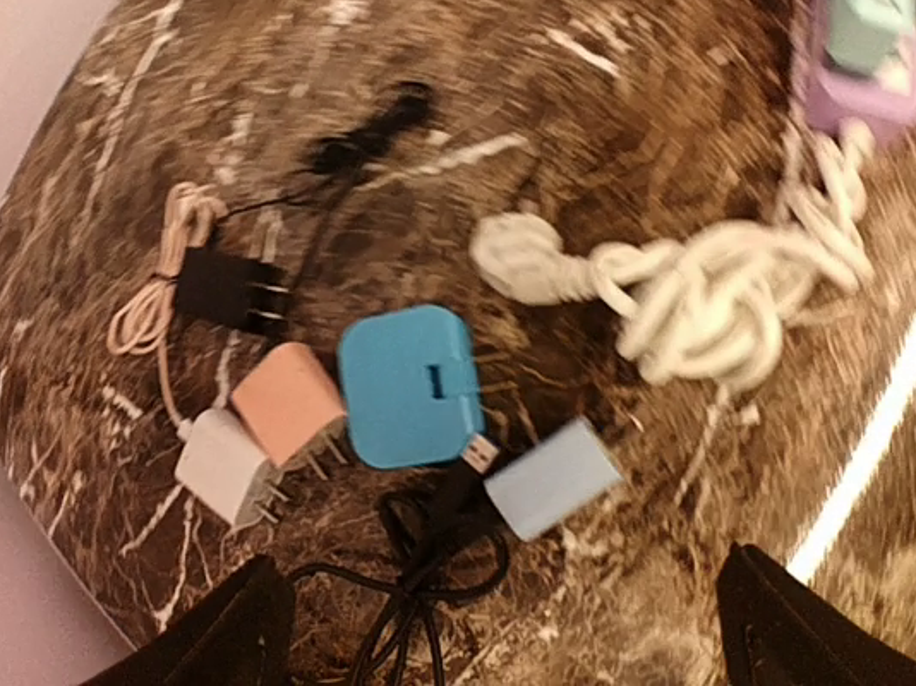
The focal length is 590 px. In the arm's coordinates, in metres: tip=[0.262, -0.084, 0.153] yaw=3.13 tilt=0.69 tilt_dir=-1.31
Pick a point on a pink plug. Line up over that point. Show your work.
Pink plug: at (887, 102)
Going straight down, the gripper lands at: (571, 503)
Gap right in the image ≈ 0.142 m
Gap up in the image ≈ 0.145 m
Image right, in the arm's axes = (cos(yaw), sin(yaw)) = (cos(3.13), sin(3.13)) = (-1.000, 0.012)
Image up, in the arm's axes = (-sin(yaw), cos(yaw)) = (-0.012, -1.000)
Move = gap right × image right + gap up × image up = 0.142 × (-1.000, 0.012) + 0.145 × (-0.012, -1.000) = (-0.144, -0.143) m
Target = tip + move = (0.262, -0.084) + (-0.144, -0.143) = (0.118, -0.227) m
Length of the move = √((-0.144)² + (-0.143)²) = 0.203 m
Lined up before the move (within 0.02 m)? 0.203 ≥ 0.02, so no
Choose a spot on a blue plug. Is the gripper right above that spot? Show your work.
Blue plug: at (410, 385)
Going straight down, the gripper lands at: (571, 503)
Gap right in the image ≈ -0.068 m
Gap up in the image ≈ 0.044 m
Image right, in the arm's axes = (cos(yaw), sin(yaw)) = (cos(3.13), sin(3.13)) = (-1.000, 0.012)
Image up, in the arm's axes = (-sin(yaw), cos(yaw)) = (-0.012, -1.000)
Move = gap right × image right + gap up × image up = -0.068 × (-1.000, 0.012) + 0.044 × (-0.012, -1.000) = (0.067, -0.045) m
Target = tip + move = (0.262, -0.084) + (0.067, -0.045) = (0.329, -0.129) m
Length of the move = √(0.067² + (-0.045)²) = 0.081 m
Lined up (within 0.02 m)? 0.081 ≥ 0.02, so no
